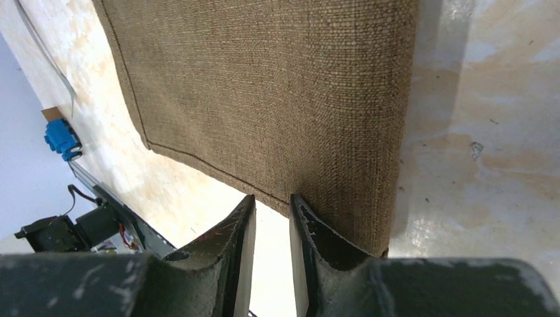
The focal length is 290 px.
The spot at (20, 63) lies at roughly 567 mm from the camera.
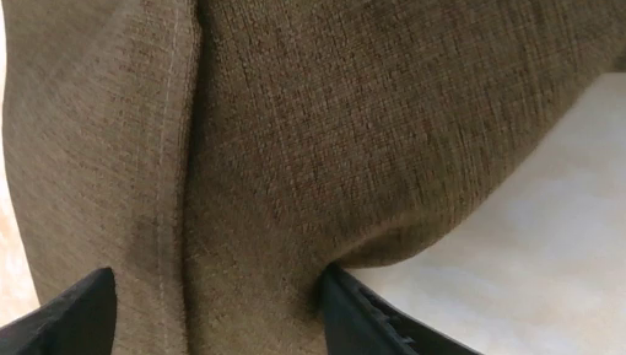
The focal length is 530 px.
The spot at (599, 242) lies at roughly 144 mm from the camera.
